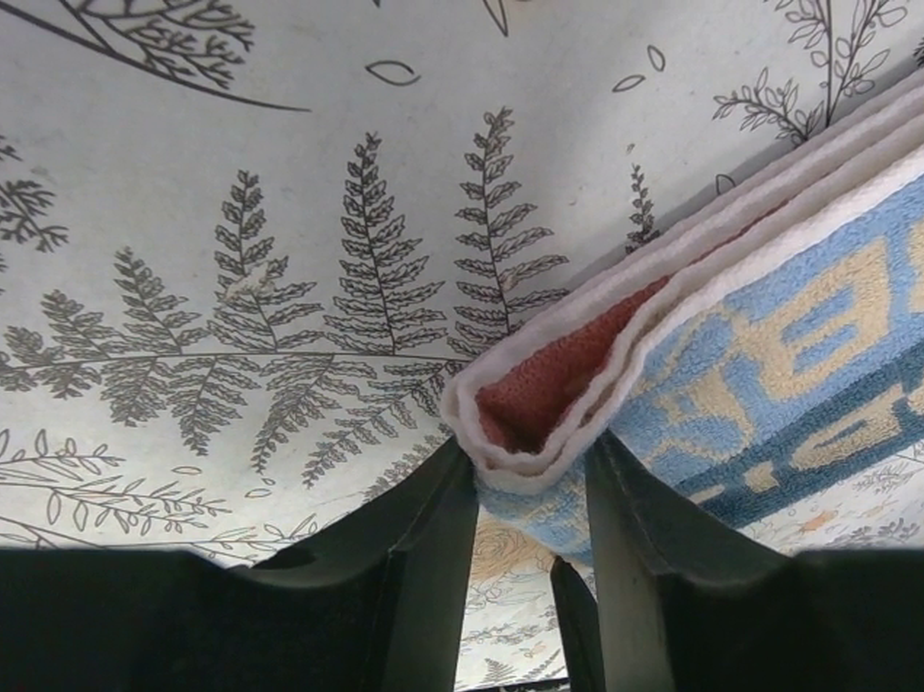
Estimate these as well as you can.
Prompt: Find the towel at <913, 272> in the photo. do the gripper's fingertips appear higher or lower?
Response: lower

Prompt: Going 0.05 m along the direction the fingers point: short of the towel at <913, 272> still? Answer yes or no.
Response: no

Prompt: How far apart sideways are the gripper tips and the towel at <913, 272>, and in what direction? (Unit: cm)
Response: right by 8.4 cm

